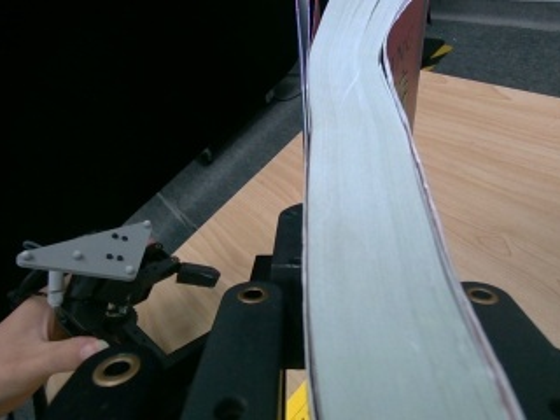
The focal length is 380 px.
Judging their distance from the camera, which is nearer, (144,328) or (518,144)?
(518,144)

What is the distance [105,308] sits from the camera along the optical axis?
31.0cm

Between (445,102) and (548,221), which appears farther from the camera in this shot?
(445,102)

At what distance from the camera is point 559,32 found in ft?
4.033

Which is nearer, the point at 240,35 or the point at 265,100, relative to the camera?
the point at 240,35

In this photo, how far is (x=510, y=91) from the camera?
40.1cm

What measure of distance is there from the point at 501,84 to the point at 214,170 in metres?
1.116

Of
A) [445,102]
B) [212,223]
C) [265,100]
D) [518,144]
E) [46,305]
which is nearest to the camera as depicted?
[46,305]

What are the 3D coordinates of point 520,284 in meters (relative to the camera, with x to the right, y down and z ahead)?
(0.189, 0.058, 0.282)

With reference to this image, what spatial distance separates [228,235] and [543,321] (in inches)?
13.05

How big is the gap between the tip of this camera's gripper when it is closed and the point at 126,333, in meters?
0.257

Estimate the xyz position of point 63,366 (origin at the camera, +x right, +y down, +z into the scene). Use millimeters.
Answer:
(-156, 114, 286)

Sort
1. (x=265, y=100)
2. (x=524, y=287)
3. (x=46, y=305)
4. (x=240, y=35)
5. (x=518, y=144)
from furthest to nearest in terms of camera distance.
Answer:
(x=265, y=100)
(x=240, y=35)
(x=518, y=144)
(x=46, y=305)
(x=524, y=287)

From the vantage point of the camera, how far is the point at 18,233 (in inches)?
48.61

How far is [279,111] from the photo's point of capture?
5.454 feet

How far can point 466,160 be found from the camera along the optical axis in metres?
0.375

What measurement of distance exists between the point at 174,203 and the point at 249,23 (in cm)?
75.4

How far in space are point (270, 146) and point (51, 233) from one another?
82.0cm

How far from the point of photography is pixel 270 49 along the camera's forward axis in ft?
4.943

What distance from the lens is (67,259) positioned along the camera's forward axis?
274 mm

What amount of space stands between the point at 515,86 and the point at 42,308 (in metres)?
1.369

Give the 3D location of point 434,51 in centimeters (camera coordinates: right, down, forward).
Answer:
(61.8, -63.2, 146.4)

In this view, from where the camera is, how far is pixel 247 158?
5.117 feet

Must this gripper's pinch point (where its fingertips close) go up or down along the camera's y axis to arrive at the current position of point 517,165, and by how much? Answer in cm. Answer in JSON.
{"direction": "up", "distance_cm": 5.1}

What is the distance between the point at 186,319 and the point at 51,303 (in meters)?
0.151

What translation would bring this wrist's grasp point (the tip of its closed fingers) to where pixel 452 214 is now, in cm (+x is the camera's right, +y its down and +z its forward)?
(14.5, -0.4, 23.5)

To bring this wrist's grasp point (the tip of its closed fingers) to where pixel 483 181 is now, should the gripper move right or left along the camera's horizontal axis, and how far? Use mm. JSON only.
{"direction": "right", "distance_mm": 179}
